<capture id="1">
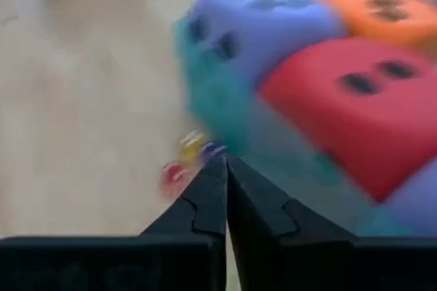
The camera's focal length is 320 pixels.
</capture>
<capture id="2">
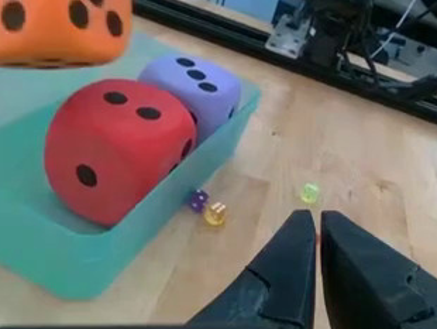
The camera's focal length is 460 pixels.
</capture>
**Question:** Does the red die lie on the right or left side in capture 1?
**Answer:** Right.

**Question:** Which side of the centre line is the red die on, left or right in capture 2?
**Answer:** Left.

